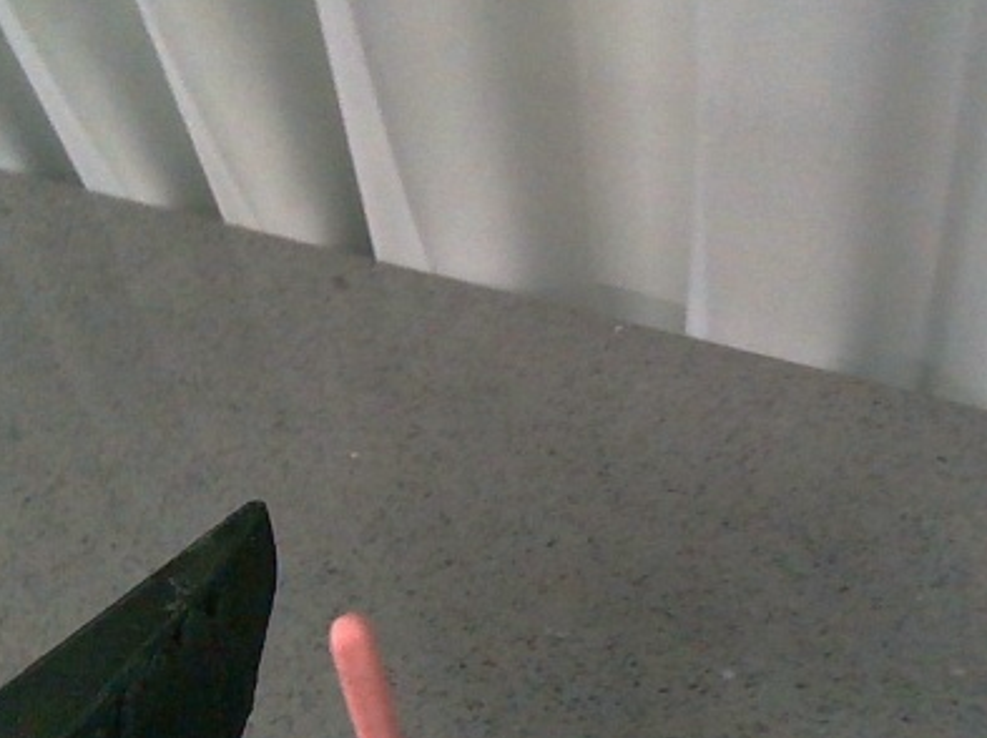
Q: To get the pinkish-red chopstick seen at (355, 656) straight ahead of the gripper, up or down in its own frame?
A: Down.
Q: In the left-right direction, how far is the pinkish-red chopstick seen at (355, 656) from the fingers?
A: 51 mm left.
